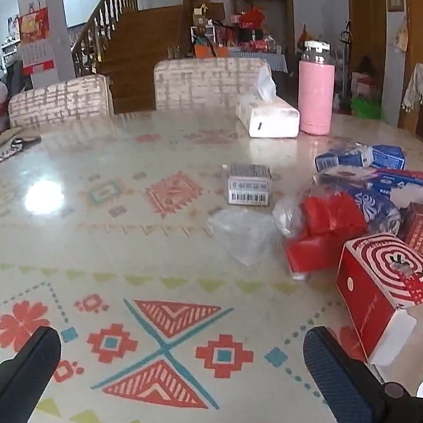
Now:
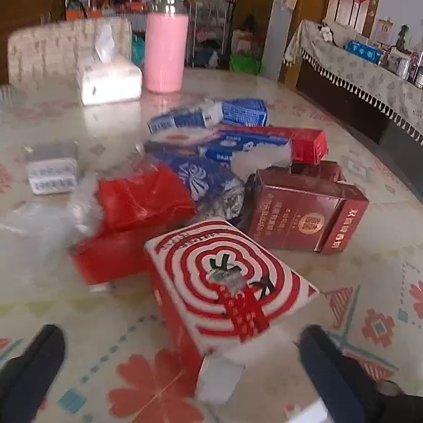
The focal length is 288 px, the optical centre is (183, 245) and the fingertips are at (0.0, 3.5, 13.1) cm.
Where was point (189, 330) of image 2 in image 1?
[385, 294]
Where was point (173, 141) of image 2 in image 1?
[344, 176]
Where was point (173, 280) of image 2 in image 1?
[369, 265]
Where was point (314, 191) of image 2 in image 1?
out of view
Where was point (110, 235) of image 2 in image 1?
[310, 238]
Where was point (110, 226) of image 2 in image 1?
[311, 231]
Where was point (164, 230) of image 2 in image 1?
[354, 236]
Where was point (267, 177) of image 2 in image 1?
[417, 207]
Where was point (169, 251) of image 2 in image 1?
[363, 249]
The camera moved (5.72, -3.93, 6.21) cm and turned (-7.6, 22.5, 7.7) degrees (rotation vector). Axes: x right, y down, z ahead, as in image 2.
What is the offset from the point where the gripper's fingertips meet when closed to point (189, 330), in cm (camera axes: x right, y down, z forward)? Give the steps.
In image 1: (385, 294)
Lens distortion: large, but it has little effect on this depth
Without the rotation = (385, 294) rotated by (7.6, -22.5, -7.7) degrees = (248, 234)
Shift in y = 234 - 330 = -96 px
Pixels from centre = 234 - 245 = -11 px
Depth = (focal length * move down - pixels from centre * move ahead) / shift = (288 * (-3.93) - (-11) * 6.21) / (-96) = (-1131.84 - (-68.31)) / (-96) = -1063.53 / (-96) = 11.1 cm
Right of the camera ≈ 0.2 cm
Down from the camera ≈ 3.4 cm
Offset = (right, down, depth) - fingertips = (0.2, 3.4, 11.1) - (0.0, 3.5, 13.1) = (0.2, -0.1, -2.0) cm
If I closed now, would that point be between the fingertips? yes
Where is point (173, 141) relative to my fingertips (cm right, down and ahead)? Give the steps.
In image 1: (344, 176)
Lens distortion: too large to triangulate
Depth by eye ≈ 24.7 cm
Right of the camera ≈ -0.8 cm
Down from the camera ≈ -9.3 cm
Offset = (right, down, depth) - fingertips = (-0.8, -9.3, 24.7) - (0.0, 3.5, 13.1) = (-0.8, -12.8, 11.6) cm
If I closed now, would that point be between the fingertips? no
